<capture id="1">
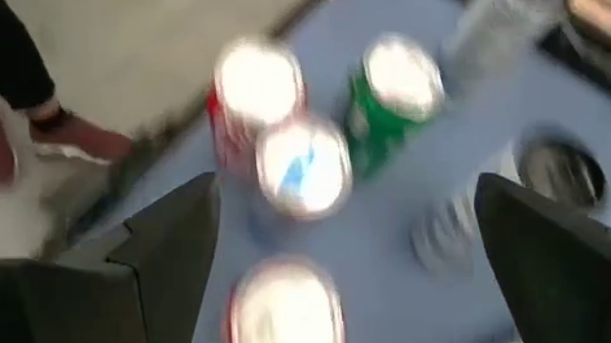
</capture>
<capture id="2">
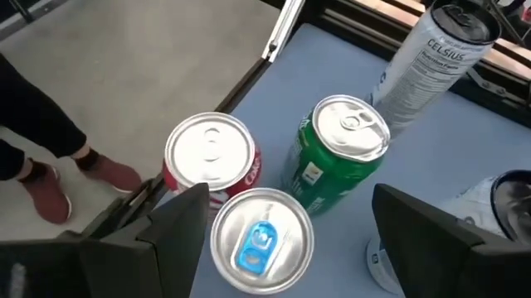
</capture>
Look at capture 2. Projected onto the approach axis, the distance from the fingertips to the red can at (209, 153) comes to 52 millimetres.
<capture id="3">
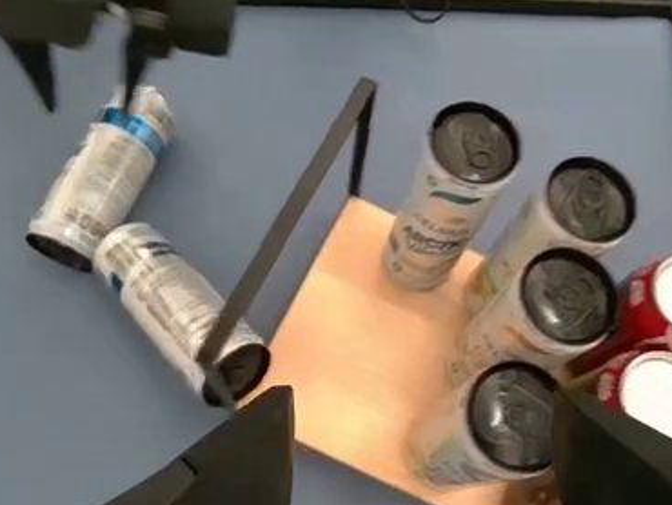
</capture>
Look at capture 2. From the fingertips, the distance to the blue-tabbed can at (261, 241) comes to 38 millimetres.
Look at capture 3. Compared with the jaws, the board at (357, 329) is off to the left.
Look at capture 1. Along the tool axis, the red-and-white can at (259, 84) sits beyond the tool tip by 150 millimetres.
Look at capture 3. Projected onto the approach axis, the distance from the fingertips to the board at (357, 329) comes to 317 millimetres.
